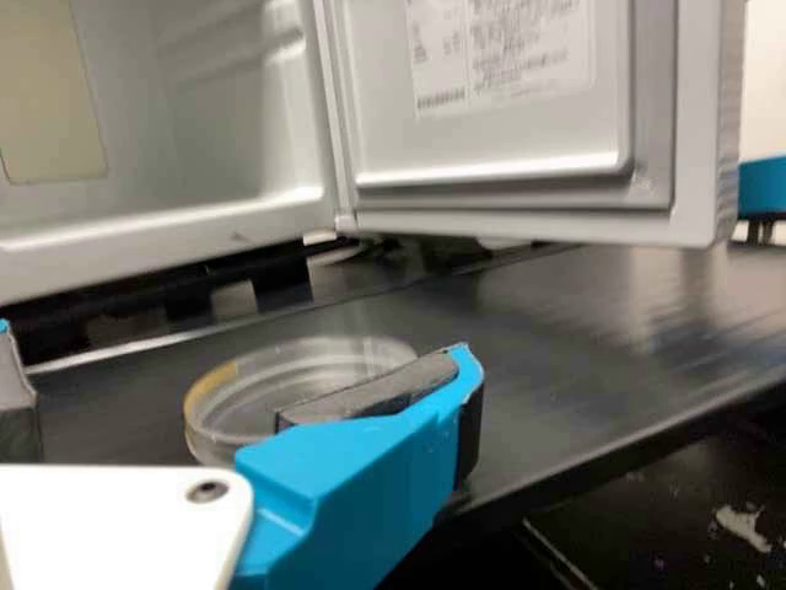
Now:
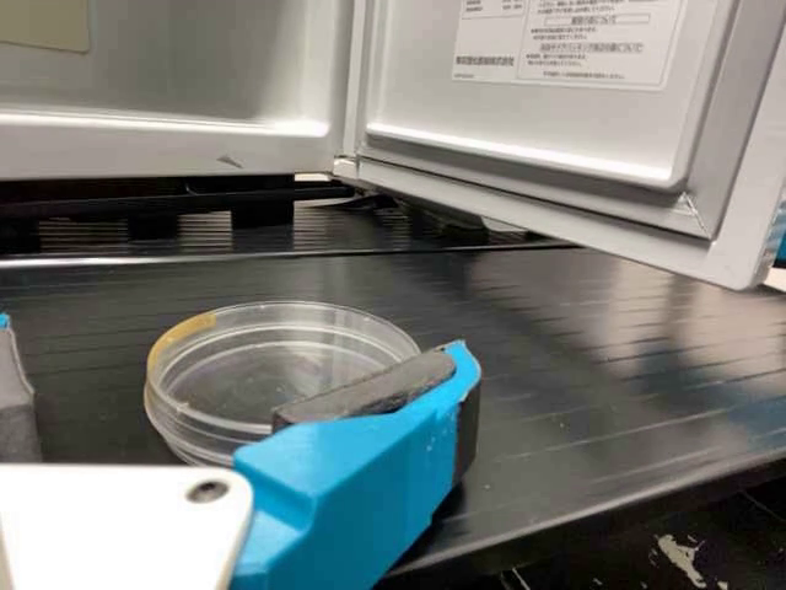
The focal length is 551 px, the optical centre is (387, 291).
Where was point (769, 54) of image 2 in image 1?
[671, 34]
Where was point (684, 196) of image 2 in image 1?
[636, 173]
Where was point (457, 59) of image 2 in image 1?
[418, 105]
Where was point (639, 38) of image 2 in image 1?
[562, 47]
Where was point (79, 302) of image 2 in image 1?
[129, 382]
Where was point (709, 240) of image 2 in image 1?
[668, 208]
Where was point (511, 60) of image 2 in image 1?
[462, 94]
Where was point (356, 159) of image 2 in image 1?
[353, 212]
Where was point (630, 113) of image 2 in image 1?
[571, 114]
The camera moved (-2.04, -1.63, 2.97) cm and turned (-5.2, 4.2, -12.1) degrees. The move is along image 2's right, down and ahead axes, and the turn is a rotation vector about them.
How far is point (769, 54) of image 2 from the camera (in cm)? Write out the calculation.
Match in image 1: (671, 34)
Lens distortion: small
With the camera's turn undone = (671, 34) rotated by (5.2, -4.2, 12.1) degrees = (685, 45)
Parallax in x = 685 - 769 = -84 px
Pixels from centre = 685 - 387 = 298 px
Depth = (focal length · move right - pixels from centre · move ahead) / parallax = (551 · (-2.04) - 298 · 2.97) / (-84) = (-1124.04 - 885.06) / (-84) = -2009.1 / (-84) = 23.9 cm
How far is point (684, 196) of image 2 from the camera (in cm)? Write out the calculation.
Match in image 1: (636, 173)
Lens distortion: small
With the camera's turn undone = (636, 173) rotated by (5.2, -4.2, 12.1) degrees = (617, 175)
Parallax in x = 617 - 684 = -67 px
Pixels from centre = 617 - 387 = 230 px
Depth = (focal length · move right - pixels from centre · move ahead) / parallax = (551 · (-2.04) - 230 · 2.97) / (-67) = (-1124.04 - 683.1) / (-67) = -1807.14 / (-67) = 27.0 cm
